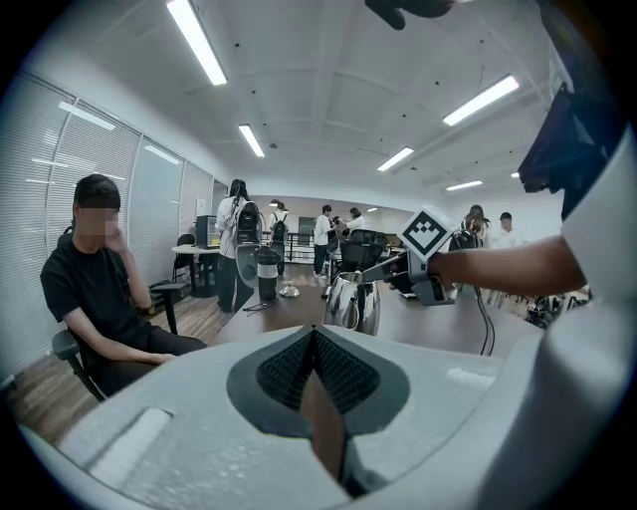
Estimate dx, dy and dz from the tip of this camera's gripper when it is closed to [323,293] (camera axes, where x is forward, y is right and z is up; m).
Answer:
(0.587, 0.033, -0.139)

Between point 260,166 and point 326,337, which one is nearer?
point 326,337

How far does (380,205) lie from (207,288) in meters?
5.078

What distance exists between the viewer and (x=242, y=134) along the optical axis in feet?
9.726

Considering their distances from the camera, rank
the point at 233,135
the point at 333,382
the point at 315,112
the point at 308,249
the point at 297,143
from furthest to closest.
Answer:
the point at 308,249 → the point at 297,143 → the point at 233,135 → the point at 315,112 → the point at 333,382

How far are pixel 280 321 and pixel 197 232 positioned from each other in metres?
2.284

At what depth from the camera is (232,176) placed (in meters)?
3.934

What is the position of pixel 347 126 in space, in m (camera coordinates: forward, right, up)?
(2.915, 0.771, 3.008)

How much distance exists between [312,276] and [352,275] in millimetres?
3223

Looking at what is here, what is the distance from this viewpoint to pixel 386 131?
2.851 meters

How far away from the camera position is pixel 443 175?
3.812m

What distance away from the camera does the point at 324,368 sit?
93 millimetres

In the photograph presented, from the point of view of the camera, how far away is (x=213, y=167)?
296.7 cm

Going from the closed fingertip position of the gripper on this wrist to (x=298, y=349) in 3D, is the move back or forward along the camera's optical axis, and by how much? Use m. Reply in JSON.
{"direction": "back", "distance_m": 0.020}

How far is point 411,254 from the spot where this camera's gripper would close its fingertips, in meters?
0.188

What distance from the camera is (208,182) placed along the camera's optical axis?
290.7cm

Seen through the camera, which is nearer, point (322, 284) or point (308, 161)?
point (322, 284)

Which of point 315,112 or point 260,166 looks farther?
point 260,166

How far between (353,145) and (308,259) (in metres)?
3.732

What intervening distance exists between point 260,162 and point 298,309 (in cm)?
468.4

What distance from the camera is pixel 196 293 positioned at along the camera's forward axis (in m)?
1.993

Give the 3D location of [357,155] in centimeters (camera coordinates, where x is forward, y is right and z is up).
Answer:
(404.4, 129.3, 295.2)

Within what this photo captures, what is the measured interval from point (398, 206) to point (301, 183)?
10.876ft

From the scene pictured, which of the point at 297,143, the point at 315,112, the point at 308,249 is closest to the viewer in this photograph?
the point at 315,112

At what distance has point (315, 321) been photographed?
0.463 metres

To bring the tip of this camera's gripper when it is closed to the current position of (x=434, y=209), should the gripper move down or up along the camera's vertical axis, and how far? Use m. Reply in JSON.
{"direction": "up", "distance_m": 0.125}

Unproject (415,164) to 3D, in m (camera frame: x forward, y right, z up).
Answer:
(3.755, 3.084, 2.709)
